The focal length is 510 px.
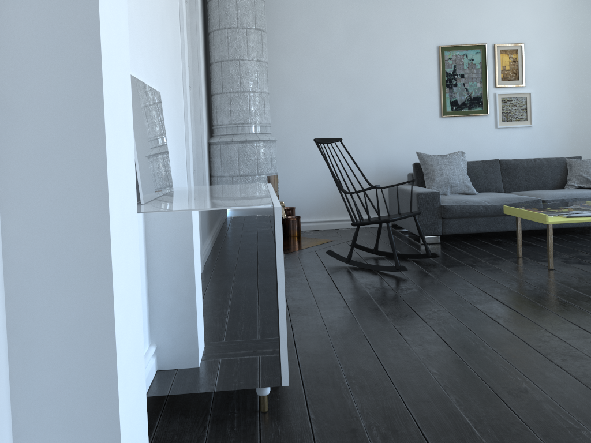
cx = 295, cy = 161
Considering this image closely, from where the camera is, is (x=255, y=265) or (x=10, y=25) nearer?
(x=10, y=25)

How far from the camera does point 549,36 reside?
5.89 metres

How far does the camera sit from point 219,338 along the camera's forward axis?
5.58 ft

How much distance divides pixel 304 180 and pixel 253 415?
13.1 feet

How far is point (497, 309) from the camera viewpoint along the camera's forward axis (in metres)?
2.78

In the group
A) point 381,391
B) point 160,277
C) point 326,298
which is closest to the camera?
point 160,277

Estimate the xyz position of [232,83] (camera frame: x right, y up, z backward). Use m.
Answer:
(-0.62, 0.76, -5.01)

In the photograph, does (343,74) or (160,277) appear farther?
(343,74)

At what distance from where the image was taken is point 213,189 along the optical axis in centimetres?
587

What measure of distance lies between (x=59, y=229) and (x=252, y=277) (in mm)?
844

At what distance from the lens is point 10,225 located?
0.96 meters

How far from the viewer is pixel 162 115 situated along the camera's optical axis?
8.45 feet

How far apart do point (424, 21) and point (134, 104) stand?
4.55 meters

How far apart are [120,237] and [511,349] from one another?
1.89 m

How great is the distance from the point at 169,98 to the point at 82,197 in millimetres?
2027

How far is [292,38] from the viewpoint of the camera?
223 inches

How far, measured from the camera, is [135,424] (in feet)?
3.59

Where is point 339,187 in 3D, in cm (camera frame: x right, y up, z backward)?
(34, -20, -395)

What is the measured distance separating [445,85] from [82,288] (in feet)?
17.7

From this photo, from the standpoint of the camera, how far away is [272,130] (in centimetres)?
566

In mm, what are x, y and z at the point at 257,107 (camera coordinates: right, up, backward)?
(-383, 533, -5071)

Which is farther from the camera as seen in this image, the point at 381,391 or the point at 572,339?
the point at 572,339

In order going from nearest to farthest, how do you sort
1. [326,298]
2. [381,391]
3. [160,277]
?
[160,277], [381,391], [326,298]
